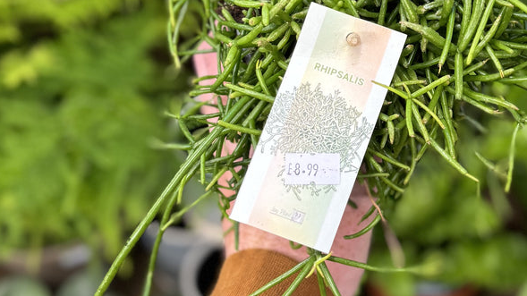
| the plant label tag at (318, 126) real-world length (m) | 0.11 |
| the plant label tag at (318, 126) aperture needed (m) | 0.05 |
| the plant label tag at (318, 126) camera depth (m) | 0.50 |
